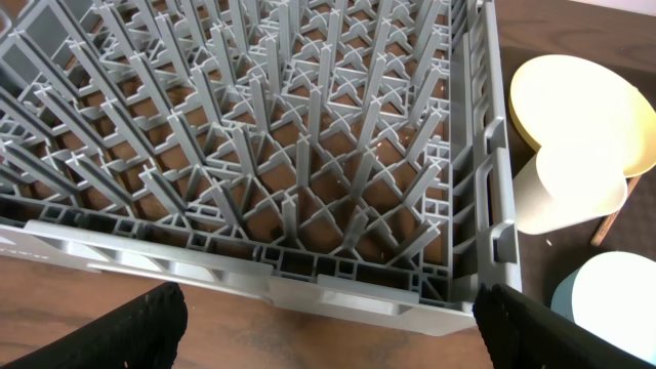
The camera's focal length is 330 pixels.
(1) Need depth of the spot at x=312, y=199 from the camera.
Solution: 0.324 meters.
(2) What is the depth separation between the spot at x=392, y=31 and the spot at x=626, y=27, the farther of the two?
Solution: 0.080 meters.
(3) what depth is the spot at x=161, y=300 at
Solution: 0.083 meters.
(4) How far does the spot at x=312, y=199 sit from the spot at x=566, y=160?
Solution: 0.228 meters.
